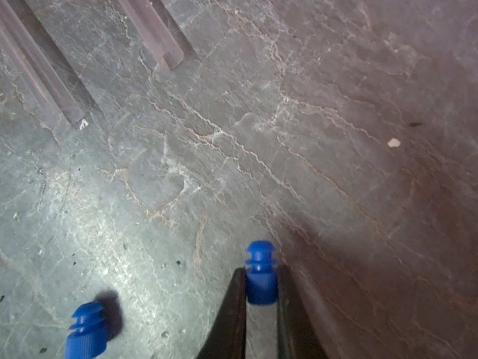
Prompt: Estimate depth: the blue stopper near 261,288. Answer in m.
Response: 0.085 m.

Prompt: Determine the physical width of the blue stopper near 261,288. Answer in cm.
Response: 1.2 cm.

